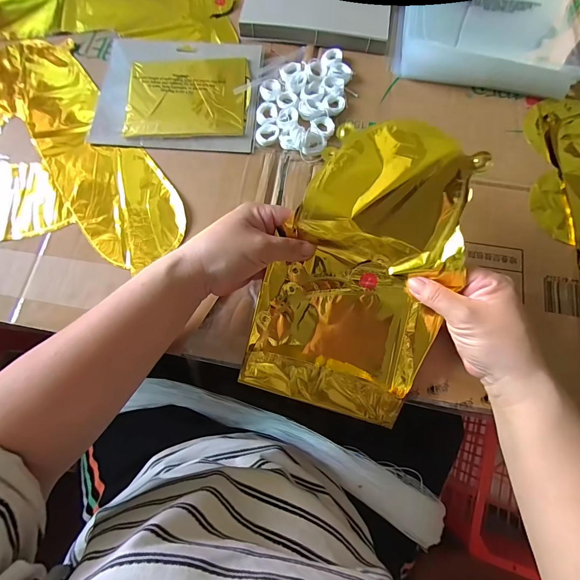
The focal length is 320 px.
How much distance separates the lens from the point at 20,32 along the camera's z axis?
45.5cm

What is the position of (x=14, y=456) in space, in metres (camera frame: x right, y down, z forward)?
(-0.183, 0.111, 0.213)

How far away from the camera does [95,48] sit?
1.453 feet

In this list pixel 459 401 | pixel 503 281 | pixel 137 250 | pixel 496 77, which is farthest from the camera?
pixel 496 77

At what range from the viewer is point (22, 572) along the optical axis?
0.18 metres

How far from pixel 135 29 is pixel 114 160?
0.728 feet

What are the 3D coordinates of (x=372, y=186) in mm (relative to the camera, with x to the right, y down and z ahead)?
(70, -88, 272)

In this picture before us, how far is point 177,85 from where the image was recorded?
0.41 m

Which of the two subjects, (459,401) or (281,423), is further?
(281,423)

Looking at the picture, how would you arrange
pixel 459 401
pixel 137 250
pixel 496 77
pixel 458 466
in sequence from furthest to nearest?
pixel 458 466 > pixel 496 77 > pixel 137 250 > pixel 459 401

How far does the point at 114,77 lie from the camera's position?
41.8 centimetres

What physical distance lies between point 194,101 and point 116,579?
1.472 feet

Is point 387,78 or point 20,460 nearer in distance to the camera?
point 20,460

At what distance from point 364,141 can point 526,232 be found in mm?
220

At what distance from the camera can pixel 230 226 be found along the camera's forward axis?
0.888 feet

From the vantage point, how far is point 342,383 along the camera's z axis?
29.9 centimetres

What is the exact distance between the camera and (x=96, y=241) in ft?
1.16

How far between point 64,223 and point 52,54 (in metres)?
0.27

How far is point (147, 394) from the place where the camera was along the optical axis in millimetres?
473

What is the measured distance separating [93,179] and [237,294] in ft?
0.74

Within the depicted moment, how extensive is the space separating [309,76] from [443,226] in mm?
276

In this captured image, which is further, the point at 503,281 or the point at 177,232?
the point at 177,232

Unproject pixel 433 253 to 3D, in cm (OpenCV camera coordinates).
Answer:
(12.4, -3.2, 27.9)
